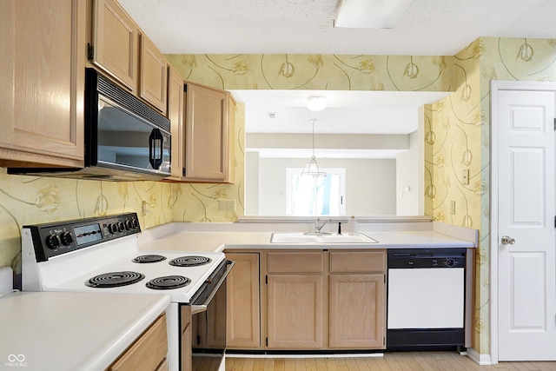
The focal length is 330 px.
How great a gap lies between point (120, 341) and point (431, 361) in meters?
2.29

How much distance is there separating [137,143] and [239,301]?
4.58 ft

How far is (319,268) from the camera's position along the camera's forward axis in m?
2.34

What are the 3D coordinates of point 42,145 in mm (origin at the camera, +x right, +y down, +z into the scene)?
(-691, -117, 954)

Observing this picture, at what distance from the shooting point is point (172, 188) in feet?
9.65

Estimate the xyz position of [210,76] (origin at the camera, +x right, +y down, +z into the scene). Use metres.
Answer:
(-0.56, -0.91, 2.71)

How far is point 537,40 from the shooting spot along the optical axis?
239 centimetres

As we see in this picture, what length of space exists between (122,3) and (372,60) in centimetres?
187

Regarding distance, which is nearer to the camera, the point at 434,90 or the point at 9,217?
the point at 9,217

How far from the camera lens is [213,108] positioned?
8.27 ft

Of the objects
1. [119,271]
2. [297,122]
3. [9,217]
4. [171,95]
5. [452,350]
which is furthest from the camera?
[297,122]

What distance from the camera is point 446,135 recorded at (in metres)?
2.81

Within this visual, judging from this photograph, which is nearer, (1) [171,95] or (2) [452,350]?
(1) [171,95]

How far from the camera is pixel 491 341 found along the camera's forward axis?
2299 millimetres

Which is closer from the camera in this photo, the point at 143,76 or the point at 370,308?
the point at 143,76

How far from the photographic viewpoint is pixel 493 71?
236 centimetres

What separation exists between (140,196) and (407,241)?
6.57 feet

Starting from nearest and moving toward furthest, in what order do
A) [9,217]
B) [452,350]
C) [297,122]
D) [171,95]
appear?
[9,217] → [171,95] → [452,350] → [297,122]

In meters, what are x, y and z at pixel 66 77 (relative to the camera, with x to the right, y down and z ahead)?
(-0.69, -0.35, 1.06)

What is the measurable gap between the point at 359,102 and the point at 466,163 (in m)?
1.06

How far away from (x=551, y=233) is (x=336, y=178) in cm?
573

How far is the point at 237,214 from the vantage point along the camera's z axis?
2.96m

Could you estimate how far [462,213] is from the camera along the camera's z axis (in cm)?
254
